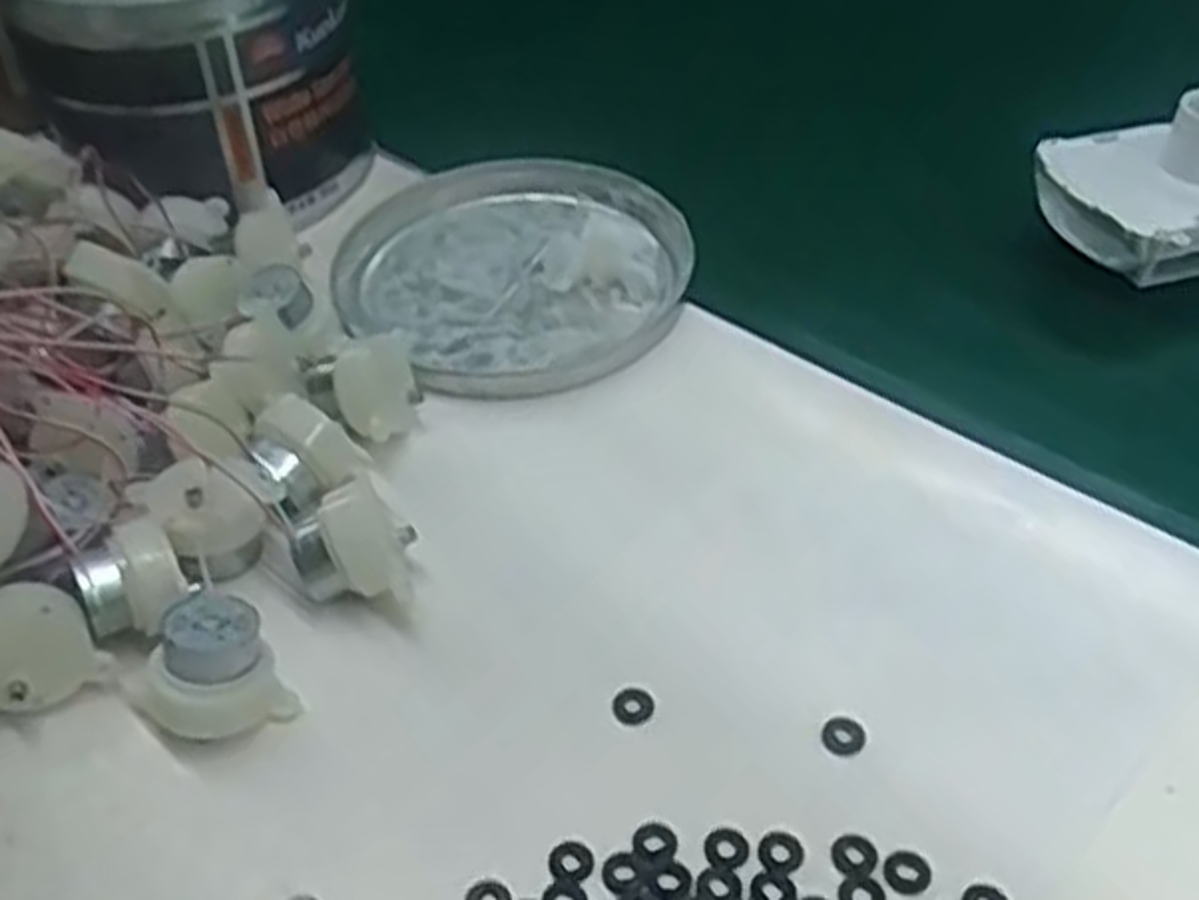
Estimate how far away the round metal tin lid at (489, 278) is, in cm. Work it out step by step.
Edges: (330, 278), (692, 278)
Actual size ≈ 13.4 cm
Apparent size = 692 − 330 = 362 px
Focal length ≈ 1270 px
Distance from the camera = focal length × actual size ÷ apparent size = 1270 × 13.4 ÷ 362 = 47.0 cm
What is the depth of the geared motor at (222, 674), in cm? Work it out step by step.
Edges: (182, 597), (245, 733)
Actual size ≈ 3.9 cm
Apparent size = √((245 − 182)² + (733 − 597)²) = 150 px
Distance from the camera = focal length × actual size ÷ apparent size = 1270 × 3.9 ÷ 150 = 33.0 cm
